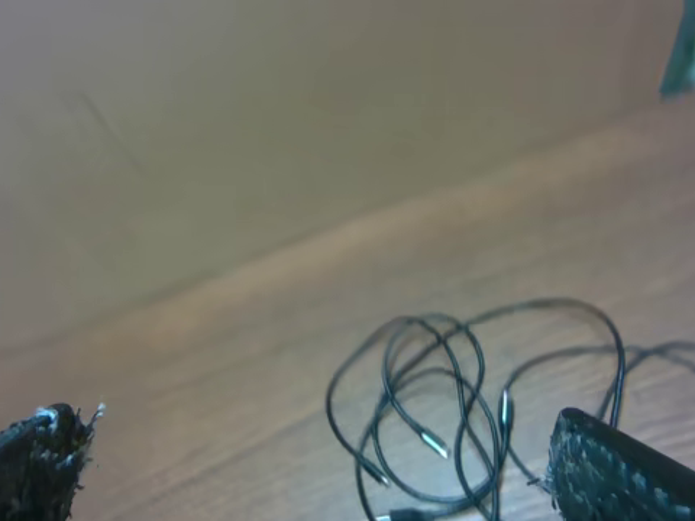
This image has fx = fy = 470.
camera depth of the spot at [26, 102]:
45.8 cm
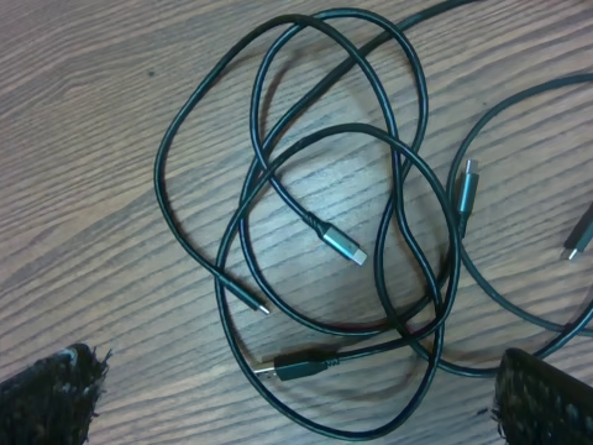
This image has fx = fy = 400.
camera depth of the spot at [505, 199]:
22.6 cm
